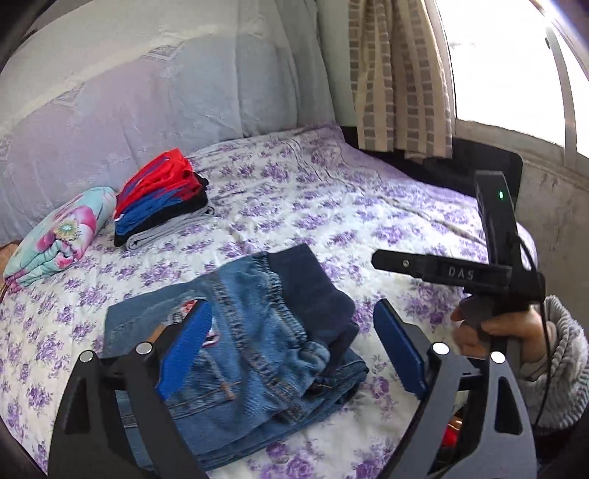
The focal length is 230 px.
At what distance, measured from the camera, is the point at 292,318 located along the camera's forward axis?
143 millimetres

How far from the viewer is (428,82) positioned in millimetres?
484

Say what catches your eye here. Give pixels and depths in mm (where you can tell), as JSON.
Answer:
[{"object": "padded headboard", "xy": [166, 96], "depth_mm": 626}, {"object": "flowered bedspread", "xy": [331, 206], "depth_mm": 514}, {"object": "folded flowered quilt", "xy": [59, 236]}]

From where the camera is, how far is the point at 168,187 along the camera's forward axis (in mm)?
453

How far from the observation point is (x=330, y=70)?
2.760 ft

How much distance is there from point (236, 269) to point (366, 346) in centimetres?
14.4

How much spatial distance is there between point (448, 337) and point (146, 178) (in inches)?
24.80

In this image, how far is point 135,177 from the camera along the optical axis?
1.560 ft

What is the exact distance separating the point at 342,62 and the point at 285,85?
0.987 feet

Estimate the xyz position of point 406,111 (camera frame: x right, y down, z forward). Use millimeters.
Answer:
(397, -455, 621)

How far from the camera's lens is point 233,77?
0.685 m

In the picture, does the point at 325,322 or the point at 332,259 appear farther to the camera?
the point at 332,259

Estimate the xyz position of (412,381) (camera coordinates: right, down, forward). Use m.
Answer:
(0.043, 0.050, 0.061)

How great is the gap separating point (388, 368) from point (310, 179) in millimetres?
635

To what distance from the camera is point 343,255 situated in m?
0.340

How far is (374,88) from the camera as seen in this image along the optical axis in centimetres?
57.3

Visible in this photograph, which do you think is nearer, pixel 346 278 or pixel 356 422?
pixel 356 422

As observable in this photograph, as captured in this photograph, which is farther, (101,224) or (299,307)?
(101,224)
